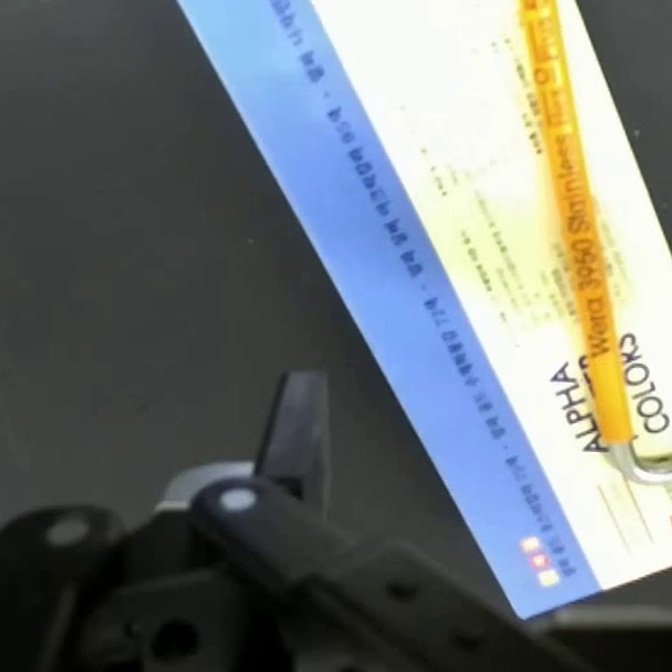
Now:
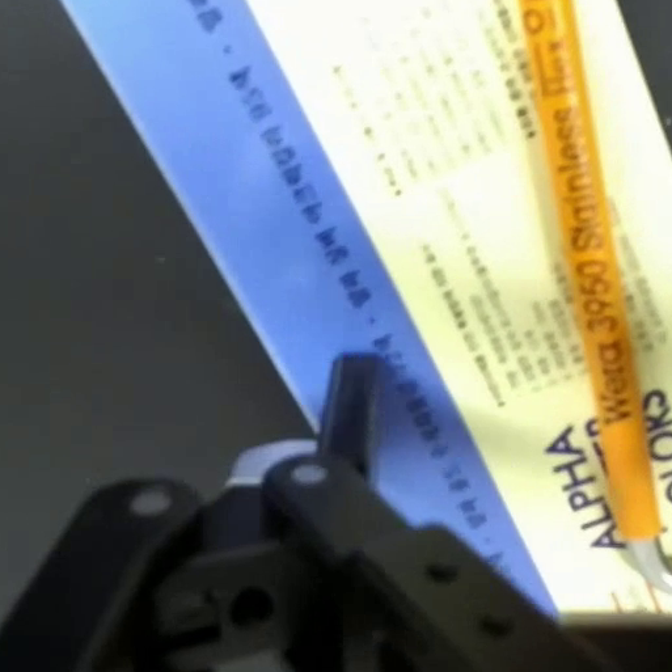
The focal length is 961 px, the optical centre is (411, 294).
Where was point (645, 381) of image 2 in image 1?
[620, 327]
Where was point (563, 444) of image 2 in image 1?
[562, 375]
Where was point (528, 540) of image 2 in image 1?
[536, 448]
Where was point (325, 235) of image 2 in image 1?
[391, 224]
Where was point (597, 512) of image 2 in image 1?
[587, 425]
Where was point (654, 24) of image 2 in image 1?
[624, 62]
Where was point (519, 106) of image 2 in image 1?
[530, 132]
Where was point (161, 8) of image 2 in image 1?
[280, 66]
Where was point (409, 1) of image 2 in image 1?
[454, 61]
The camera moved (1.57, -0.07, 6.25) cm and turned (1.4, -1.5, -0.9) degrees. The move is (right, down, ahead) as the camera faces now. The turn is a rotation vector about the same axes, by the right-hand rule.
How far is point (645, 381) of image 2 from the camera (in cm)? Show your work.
Same point in image 1: (620, 327)
Lens distortion: small
Without the rotation = (620, 327) rotated by (-1.4, 1.5, 0.9) degrees = (646, 354)
Disparity in y = 354 − 381 = -27 px
Pixels from centre = 354 − 294 = 60 px
Depth = (focal length × move down − pixels from centre × move ahead) / disparity = (961 × (-0.07) − 60 × 6.25) / (-27) = (-67.27 − 375) / (-27) = -442.27 / (-27) = 16.4 cm
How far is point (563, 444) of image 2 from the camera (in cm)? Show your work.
Same point in image 1: (562, 375)
Lens distortion: small
Without the rotation = (562, 375) rotated by (-1.4, 1.5, 0.9) degrees = (587, 402)
Disparity in y = 402 − 444 = -42 px
Pixels from centre = 402 − 294 = 108 px
Depth = (focal length × move down − pixels from centre × move ahead) / disparity = (961 × (-0.07) − 108 × 6.25) / (-42) = (-67.27 − 675) / (-42) = -742.27 / (-42) = 17.7 cm
